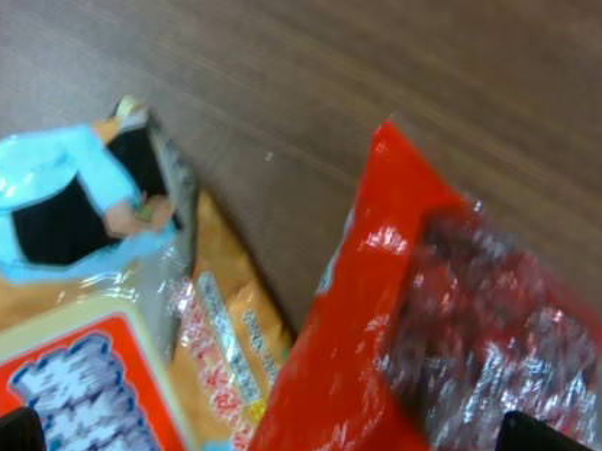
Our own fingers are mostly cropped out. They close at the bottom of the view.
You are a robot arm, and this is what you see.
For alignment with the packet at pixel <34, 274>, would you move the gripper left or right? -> The packet at pixel <34, 274>? left.
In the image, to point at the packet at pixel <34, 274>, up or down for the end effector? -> Up in the wrist-cam view.
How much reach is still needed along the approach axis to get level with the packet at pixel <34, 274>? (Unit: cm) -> Still 4.1 cm.
